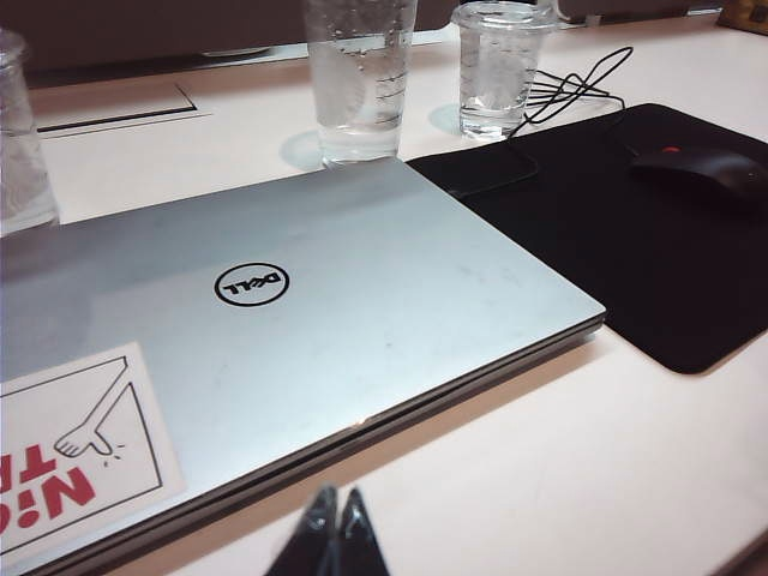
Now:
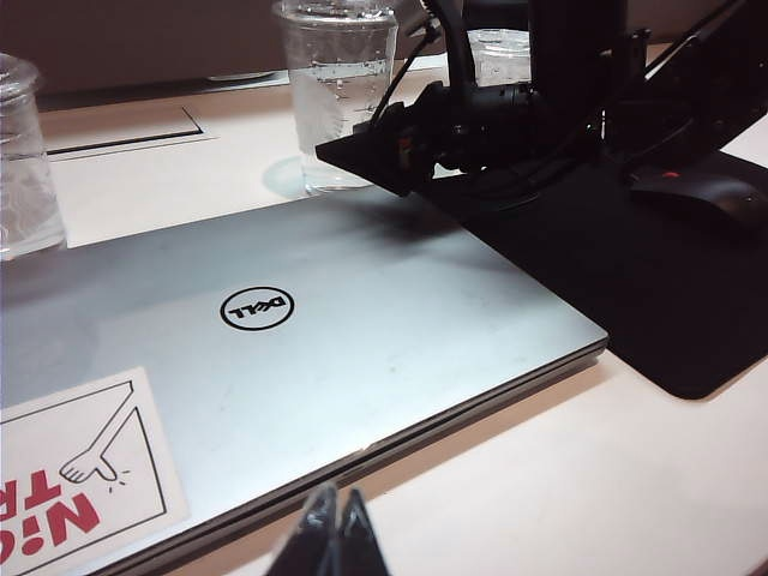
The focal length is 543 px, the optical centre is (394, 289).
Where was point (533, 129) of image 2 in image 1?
moved
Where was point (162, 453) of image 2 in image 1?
[158, 427]
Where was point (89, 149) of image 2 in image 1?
[81, 126]
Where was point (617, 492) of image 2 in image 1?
[614, 465]
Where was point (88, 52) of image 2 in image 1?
[78, 27]
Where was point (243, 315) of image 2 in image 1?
[237, 291]
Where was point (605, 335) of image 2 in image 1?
[603, 310]
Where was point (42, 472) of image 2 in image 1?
[36, 446]
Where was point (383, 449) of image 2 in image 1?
[381, 422]
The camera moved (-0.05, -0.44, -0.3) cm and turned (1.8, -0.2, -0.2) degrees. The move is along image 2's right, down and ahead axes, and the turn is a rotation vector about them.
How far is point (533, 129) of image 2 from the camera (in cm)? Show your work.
Match in image 1: it moved, so can't triangulate
Estimated depth: about 35.3 cm
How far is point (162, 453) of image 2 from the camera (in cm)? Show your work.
Match in image 1: (158, 427)
Lens distortion: small
Without the rotation = (158, 427) rotated by (-1.8, 0.2, 0.2) degrees = (158, 444)
Shift in y = 444 - 453 = -9 px, too small to triangulate
Estimated depth: about 23.0 cm
